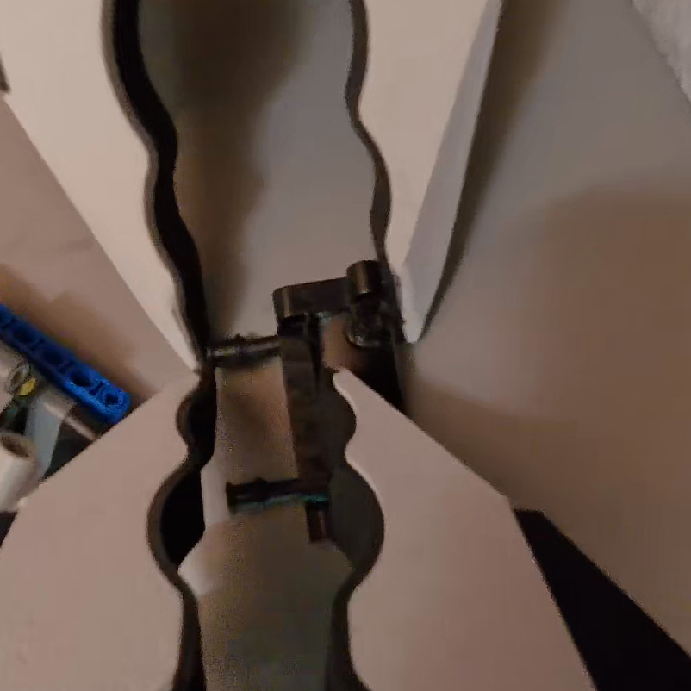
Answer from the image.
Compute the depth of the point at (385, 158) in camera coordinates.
0.13 meters

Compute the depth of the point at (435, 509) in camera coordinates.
0.10 meters

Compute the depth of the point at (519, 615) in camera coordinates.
0.08 meters

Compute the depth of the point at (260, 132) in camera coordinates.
0.17 meters

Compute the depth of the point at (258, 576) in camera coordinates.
0.15 meters

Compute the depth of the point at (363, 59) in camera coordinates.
0.12 meters

